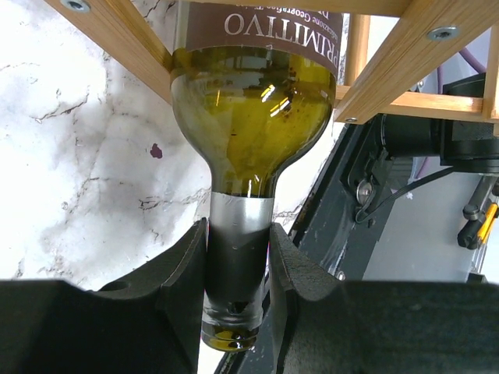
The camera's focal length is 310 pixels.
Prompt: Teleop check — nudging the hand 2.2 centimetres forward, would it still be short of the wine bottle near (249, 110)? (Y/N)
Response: N.

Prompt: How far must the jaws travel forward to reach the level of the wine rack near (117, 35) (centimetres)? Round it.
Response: 2

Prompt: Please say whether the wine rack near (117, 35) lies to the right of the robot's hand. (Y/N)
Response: N.

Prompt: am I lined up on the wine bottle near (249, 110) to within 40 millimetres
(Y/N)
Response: N.

